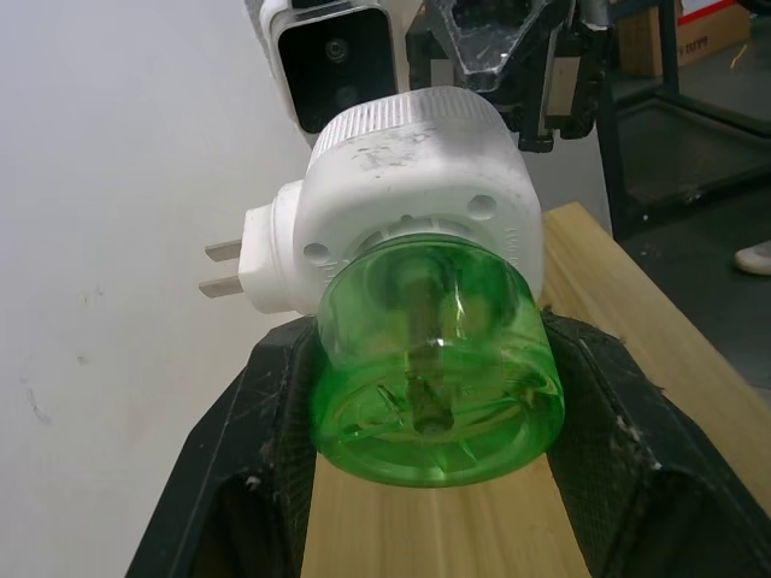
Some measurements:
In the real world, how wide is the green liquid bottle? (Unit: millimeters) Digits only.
36

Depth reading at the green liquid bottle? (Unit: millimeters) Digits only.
74

